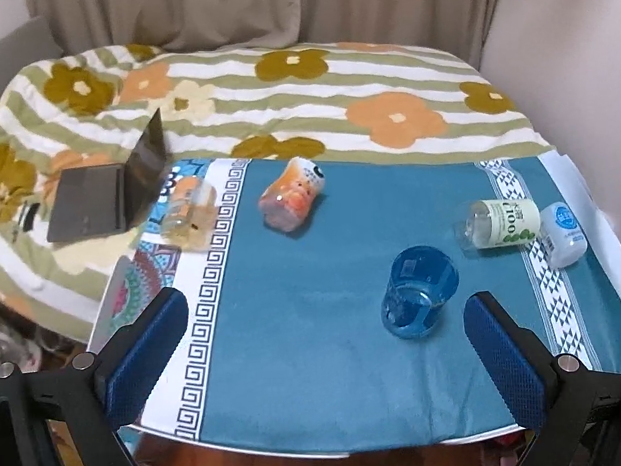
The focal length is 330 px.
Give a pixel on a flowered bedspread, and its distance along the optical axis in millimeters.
(277, 106), 951mm
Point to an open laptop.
(111, 191)
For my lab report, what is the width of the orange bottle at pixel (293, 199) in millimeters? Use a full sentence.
The real width of the orange bottle at pixel (293, 199) is roughly 57mm.
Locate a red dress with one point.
I can't spot any red dress.
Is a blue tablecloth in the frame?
yep
